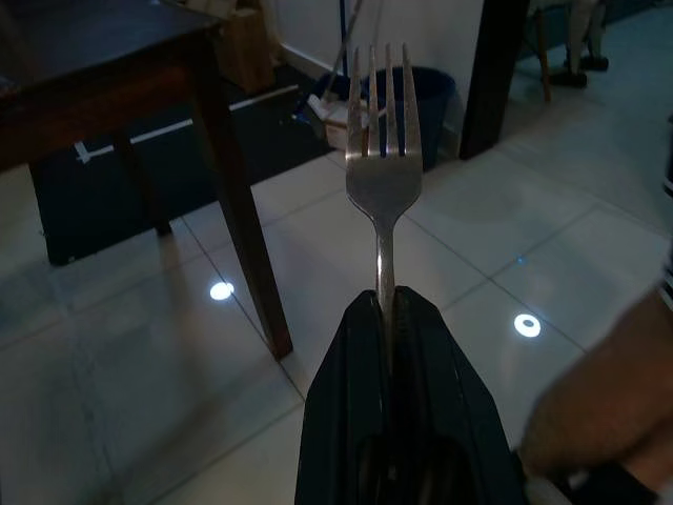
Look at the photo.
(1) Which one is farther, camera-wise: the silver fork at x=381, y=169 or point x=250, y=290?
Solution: Point x=250, y=290.
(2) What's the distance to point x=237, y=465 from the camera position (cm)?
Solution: 77.7 cm.
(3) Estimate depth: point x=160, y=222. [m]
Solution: 1.168 m.
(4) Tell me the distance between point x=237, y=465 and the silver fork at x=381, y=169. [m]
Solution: 0.803 m.
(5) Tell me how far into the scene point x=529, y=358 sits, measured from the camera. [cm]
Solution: 88.0 cm.
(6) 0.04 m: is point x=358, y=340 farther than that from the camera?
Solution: Yes.
